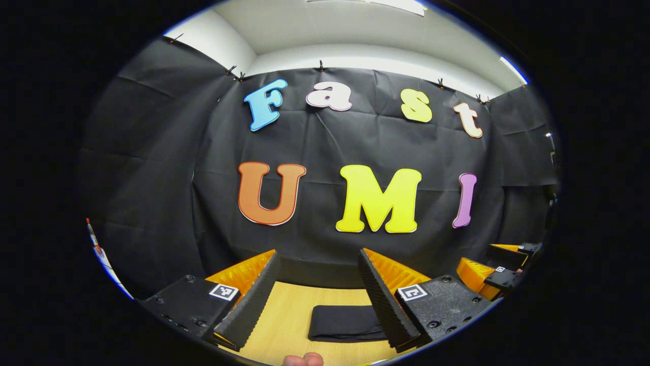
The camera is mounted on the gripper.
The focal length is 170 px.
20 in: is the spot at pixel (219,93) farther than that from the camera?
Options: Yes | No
Yes
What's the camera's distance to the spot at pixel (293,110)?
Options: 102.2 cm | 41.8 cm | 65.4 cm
65.4 cm
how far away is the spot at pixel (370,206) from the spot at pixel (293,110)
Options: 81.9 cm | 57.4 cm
57.4 cm
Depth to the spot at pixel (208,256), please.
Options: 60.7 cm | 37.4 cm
60.7 cm
